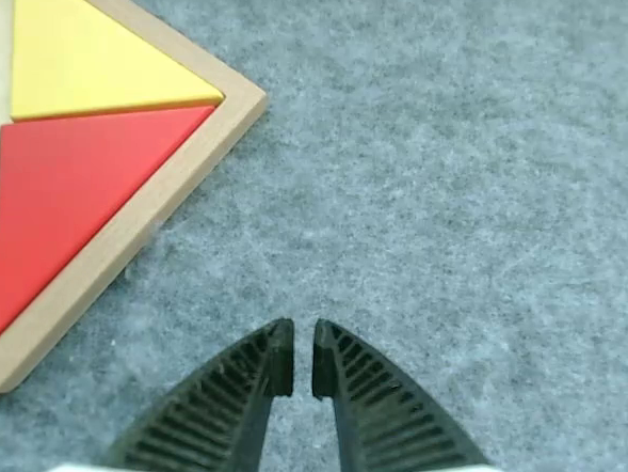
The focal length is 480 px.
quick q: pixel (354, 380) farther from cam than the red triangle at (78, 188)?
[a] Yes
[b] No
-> b
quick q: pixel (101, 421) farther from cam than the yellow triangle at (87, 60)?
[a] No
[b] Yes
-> a
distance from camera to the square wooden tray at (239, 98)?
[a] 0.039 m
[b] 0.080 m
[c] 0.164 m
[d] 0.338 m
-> c
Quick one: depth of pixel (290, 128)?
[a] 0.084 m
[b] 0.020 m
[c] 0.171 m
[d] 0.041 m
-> c
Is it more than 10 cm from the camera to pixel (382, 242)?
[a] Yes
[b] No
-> a
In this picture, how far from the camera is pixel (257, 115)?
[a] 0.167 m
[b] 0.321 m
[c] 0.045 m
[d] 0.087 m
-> a
